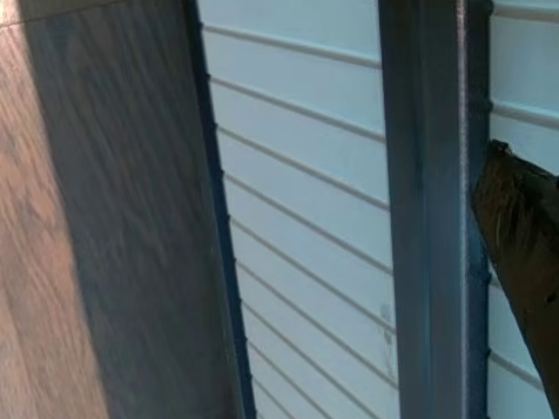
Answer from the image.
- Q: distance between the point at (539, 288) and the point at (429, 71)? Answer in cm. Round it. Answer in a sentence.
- In the real scene, the point at (539, 288) and the point at (429, 71) are separated by 7 centimeters, point to point.
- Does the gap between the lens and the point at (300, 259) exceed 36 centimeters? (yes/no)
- no
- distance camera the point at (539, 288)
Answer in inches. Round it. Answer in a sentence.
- From the viewpoint of this photo, the point at (539, 288) is 5 inches away.
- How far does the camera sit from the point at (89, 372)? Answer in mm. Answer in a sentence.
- The point at (89, 372) has a depth from the camera of 455 millimeters.
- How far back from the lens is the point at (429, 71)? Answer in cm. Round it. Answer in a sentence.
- The point at (429, 71) is at a depth of 17 centimeters.
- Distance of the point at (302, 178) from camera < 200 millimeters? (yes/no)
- no
